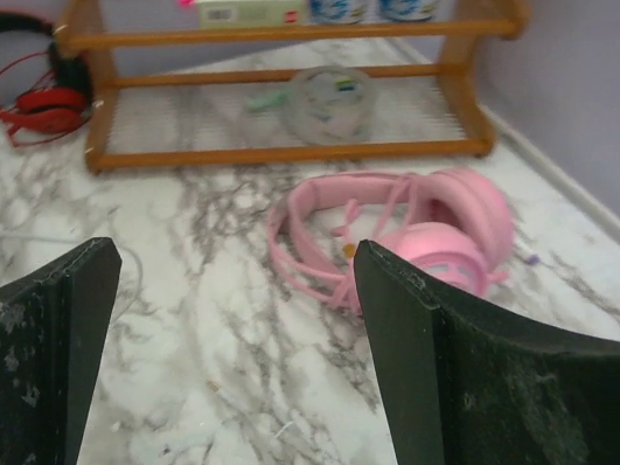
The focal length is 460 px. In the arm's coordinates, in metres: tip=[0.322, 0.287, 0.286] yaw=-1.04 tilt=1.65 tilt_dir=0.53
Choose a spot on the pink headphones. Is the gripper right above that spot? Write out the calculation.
Pink headphones: pixel (454, 235)
Spot straight below the gripper: below the image
Gap right in the image: about 0.171 m
Gap up in the image: about 0.141 m
Image right, in the arm's axes = (cos(yaw), sin(yaw)) = (cos(-1.04), sin(-1.04)) = (0.506, -0.862)
Image up, in the arm's axes = (-sin(yaw), cos(yaw)) = (0.862, 0.506)
Move = gap right * image right + gap up * image up = 0.171 * (0.506, -0.862) + 0.141 * (0.862, 0.506) = (0.208, -0.076) m
Target = tip + move = (0.322, 0.287) + (0.208, -0.076) = (0.530, 0.211) m
Distance to move = sqrt(0.208^2 + (-0.076)^2) = 0.221 m
Lined up (within 0.02 m)? 0.221 >= 0.02, so no
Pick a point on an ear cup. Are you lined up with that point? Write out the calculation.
Ear cup: pixel (434, 247)
Spot straight below the gripper: below the image
Gap right in the image: about 0.151 m
Gap up in the image: about 0.128 m
Image right, in the arm's axes = (cos(yaw), sin(yaw)) = (cos(-1.04), sin(-1.04)) = (0.506, -0.862)
Image up, in the arm's axes = (-sin(yaw), cos(yaw)) = (0.862, 0.506)
Move = gap right * image right + gap up * image up = 0.151 * (0.506, -0.862) + 0.128 * (0.862, 0.506) = (0.187, -0.065) m
Target = tip + move = (0.322, 0.287) + (0.187, -0.065) = (0.509, 0.222) m
Distance to move = sqrt(0.187^2 + (-0.065)^2) = 0.198 m
Lined up (within 0.02 m)? 0.198 >= 0.02, so no
